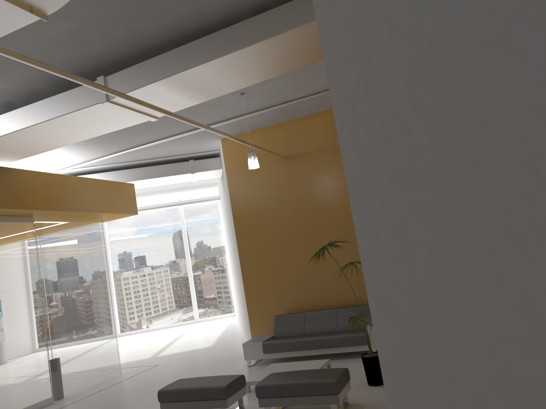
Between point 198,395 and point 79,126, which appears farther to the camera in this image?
point 79,126

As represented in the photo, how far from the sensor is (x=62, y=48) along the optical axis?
5.26 meters

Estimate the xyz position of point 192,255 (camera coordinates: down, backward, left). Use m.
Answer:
(1.91, -17.58, 2.98)

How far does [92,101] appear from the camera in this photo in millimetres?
5766

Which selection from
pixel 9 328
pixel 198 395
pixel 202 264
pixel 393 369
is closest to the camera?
pixel 393 369

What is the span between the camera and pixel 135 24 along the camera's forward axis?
5028 mm

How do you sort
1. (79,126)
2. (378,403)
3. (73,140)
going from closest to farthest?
1. (378,403)
2. (79,126)
3. (73,140)

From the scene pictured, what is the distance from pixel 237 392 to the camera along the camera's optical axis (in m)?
5.95

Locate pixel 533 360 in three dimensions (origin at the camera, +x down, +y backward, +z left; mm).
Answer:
(289, -877, -483)

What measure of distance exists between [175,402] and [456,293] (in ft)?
18.4

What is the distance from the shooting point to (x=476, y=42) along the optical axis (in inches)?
35.6

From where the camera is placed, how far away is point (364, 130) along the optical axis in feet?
5.12

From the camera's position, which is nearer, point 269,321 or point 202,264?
point 269,321

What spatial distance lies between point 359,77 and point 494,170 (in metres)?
0.74

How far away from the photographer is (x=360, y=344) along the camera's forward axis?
7672 millimetres

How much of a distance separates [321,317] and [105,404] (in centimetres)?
388

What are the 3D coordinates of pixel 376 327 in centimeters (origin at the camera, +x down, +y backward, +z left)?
(45, -174, -38)

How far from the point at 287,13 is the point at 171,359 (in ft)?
26.9

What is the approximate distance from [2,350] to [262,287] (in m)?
4.59

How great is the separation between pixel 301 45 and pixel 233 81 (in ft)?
3.42

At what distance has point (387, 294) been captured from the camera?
1.58 m

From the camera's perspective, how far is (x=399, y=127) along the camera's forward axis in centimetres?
129

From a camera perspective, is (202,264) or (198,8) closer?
(198,8)
